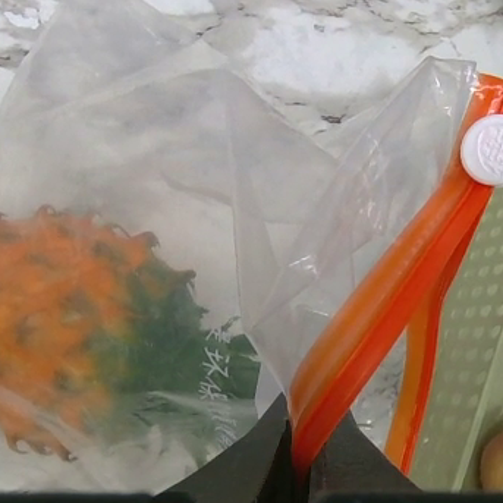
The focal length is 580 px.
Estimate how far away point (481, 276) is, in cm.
37.0
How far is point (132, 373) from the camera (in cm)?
30.1
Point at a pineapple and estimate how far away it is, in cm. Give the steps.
Location: (60, 324)
Edge pixels: (64, 456), (111, 225)
Size in the image = sqrt((111 - 64)^2 + (456 - 225)^2) = 236 px
Real size ≈ 12.3 cm
Depth = focal length * real size / size in the image = 580 * 12.3 / 236 = 30.2 cm
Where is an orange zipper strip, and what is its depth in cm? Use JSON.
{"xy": [402, 291], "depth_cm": 10.2}
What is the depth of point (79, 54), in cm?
31.0
